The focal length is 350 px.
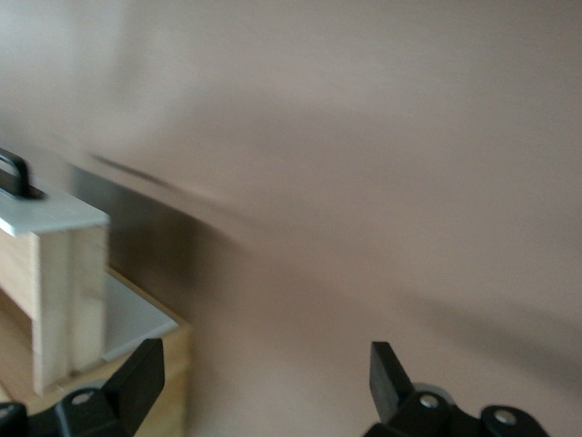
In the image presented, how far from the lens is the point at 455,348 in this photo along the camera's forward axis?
0.278 m

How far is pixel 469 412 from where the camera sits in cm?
28.2

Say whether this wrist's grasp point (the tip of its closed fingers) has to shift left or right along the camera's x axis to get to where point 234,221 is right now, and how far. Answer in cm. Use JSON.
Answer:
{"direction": "left", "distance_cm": 5.4}

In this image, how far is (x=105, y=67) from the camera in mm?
471

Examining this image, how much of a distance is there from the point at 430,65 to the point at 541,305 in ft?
0.603

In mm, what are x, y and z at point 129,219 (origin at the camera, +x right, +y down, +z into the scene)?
(-238, 0, 509)

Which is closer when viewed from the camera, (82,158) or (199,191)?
(199,191)

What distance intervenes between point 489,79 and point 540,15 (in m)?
0.041

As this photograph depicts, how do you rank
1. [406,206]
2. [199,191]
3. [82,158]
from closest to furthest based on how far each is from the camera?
[406,206], [199,191], [82,158]

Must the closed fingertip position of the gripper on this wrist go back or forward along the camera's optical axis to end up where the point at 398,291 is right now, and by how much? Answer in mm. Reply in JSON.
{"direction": "forward", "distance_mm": 132}

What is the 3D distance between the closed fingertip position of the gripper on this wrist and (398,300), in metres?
0.167

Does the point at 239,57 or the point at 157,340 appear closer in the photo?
the point at 157,340

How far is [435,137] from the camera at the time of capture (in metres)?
0.257

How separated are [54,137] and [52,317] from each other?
39.2 centimetres

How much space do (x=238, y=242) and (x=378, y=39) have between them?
24.0cm

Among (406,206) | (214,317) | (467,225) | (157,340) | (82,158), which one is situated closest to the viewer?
(157,340)

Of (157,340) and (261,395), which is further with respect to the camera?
(261,395)

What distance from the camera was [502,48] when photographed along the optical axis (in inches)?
8.79

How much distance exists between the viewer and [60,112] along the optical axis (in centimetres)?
56.6

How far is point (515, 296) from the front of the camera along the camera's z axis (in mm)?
247

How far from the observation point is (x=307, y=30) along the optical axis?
0.296 metres

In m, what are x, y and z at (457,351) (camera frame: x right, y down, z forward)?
(0.131, 0.105, 0.277)

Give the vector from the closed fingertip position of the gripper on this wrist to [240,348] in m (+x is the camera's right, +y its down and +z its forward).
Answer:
(-0.053, 0.096, 0.262)

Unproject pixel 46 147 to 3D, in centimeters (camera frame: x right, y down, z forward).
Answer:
(-43.7, -12.9, 61.8)

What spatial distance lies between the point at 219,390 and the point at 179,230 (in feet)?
0.718

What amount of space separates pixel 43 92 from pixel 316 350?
0.609 m

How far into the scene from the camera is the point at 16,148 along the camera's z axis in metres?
0.695
